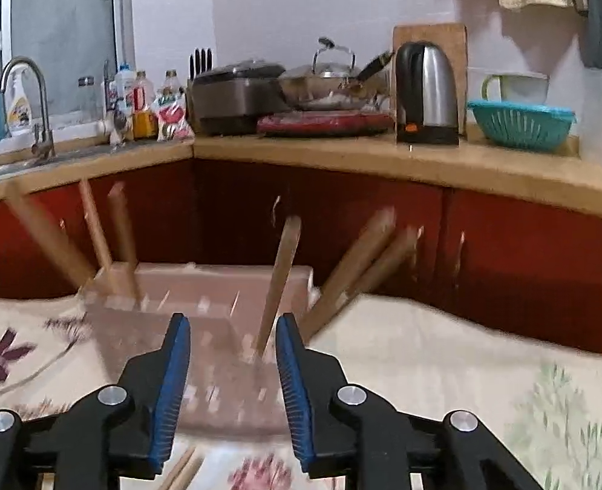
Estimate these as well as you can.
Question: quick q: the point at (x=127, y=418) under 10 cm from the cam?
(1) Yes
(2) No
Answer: 1

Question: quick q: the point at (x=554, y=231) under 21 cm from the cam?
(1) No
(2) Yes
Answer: 1

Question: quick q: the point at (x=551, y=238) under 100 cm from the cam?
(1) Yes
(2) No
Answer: 1

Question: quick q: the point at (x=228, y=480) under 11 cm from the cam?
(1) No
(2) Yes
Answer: 1

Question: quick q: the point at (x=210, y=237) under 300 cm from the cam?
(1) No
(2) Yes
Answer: 2

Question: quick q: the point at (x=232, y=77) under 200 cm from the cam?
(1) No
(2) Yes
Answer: 2

